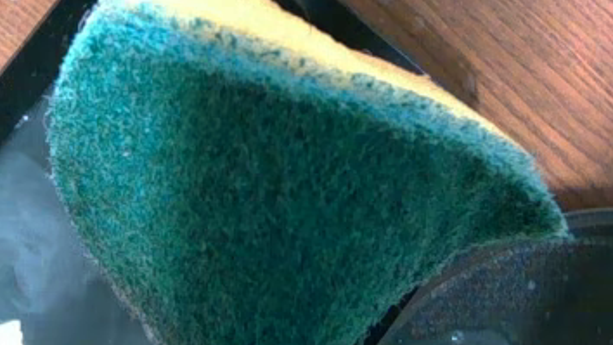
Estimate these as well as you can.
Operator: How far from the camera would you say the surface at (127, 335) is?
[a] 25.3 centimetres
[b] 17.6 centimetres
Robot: a
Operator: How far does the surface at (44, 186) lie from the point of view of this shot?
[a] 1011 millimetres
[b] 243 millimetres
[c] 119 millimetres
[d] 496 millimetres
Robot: b
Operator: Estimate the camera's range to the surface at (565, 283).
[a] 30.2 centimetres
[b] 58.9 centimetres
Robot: a
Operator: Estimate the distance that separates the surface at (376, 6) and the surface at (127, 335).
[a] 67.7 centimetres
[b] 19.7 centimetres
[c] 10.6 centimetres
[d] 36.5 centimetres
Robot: b
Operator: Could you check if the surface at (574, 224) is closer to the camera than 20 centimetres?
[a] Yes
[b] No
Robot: b
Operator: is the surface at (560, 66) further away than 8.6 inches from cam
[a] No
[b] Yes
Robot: b
